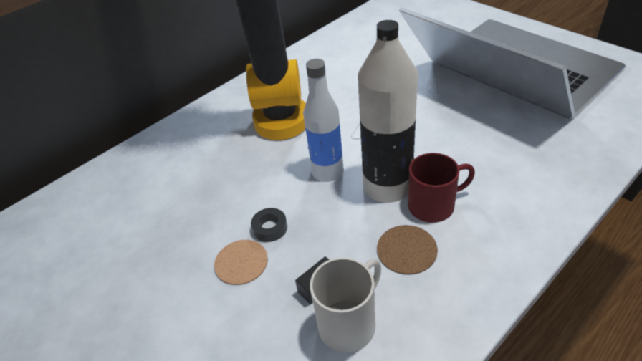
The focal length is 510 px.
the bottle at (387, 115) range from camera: 0.744 m.
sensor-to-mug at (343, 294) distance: 0.733 m.
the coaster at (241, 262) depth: 0.812 m.
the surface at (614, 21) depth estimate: 1.578 m.
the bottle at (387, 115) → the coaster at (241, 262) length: 0.326 m.
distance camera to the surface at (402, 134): 0.774 m.
